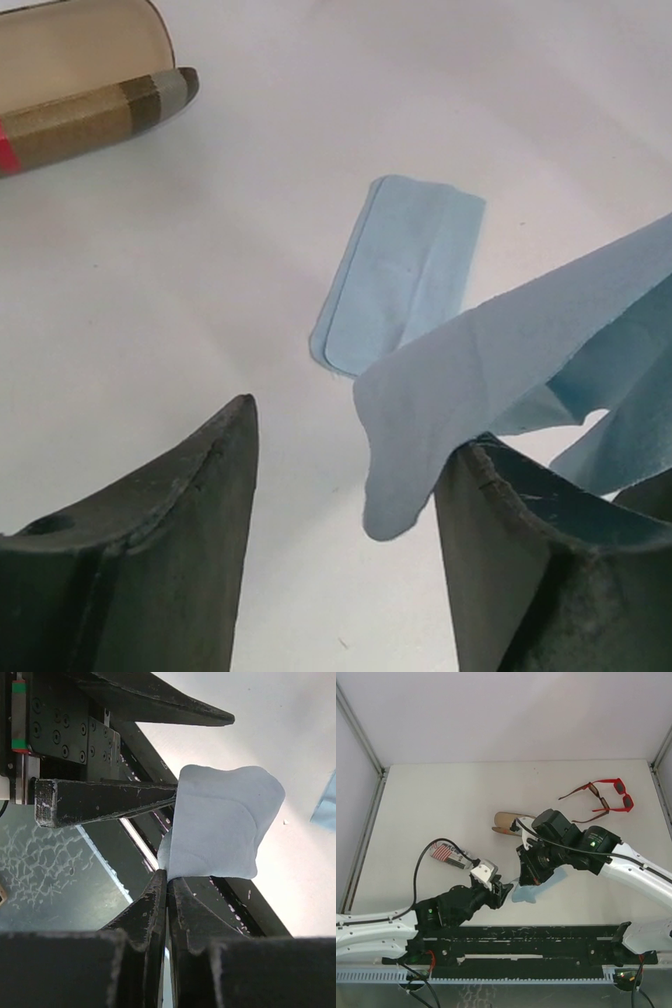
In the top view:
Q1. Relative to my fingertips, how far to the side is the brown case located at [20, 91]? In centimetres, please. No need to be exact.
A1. 17 centimetres to the left

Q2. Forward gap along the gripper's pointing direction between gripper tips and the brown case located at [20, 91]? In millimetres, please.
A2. 213 millimetres

